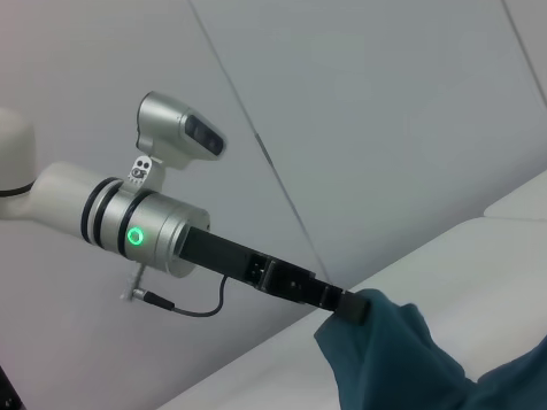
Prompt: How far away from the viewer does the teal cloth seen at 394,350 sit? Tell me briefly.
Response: 50.2 centimetres from the camera.

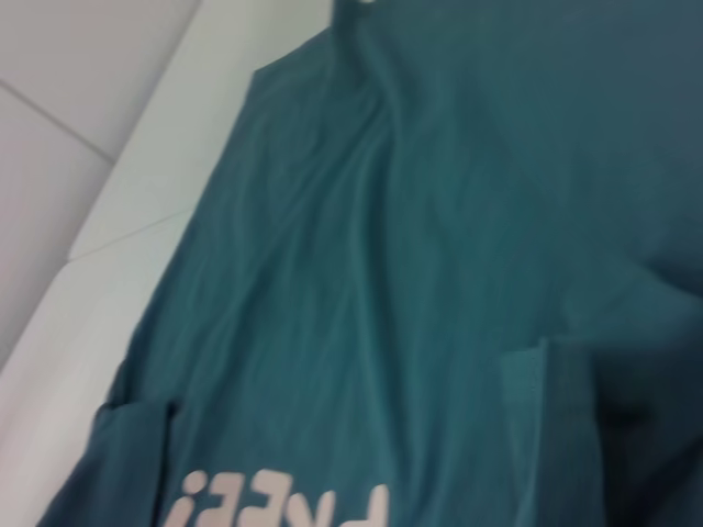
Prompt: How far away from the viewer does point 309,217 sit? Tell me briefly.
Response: 48.1 centimetres from the camera.

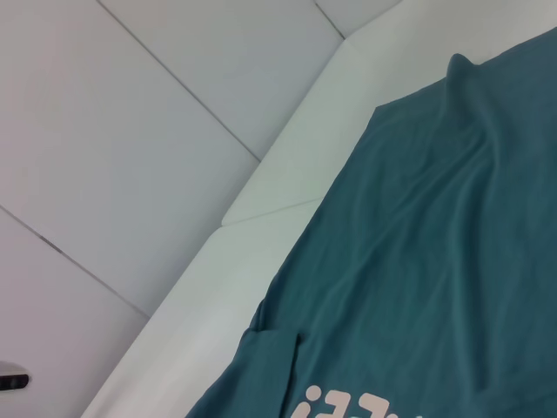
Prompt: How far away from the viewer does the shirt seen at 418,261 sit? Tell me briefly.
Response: 47.6 centimetres from the camera.

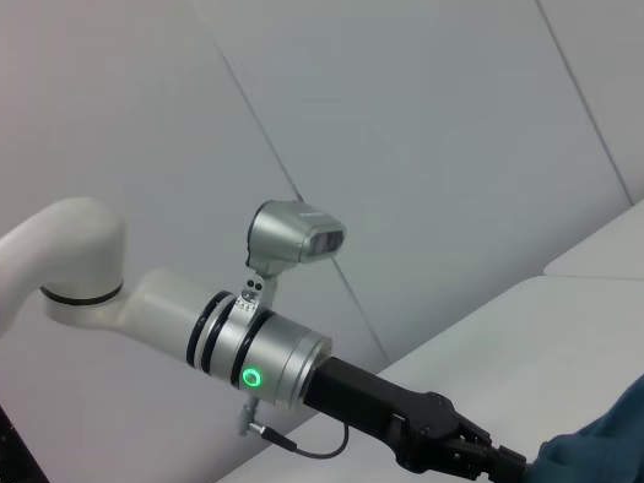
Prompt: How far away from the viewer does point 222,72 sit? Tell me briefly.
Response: 87.6 centimetres from the camera.

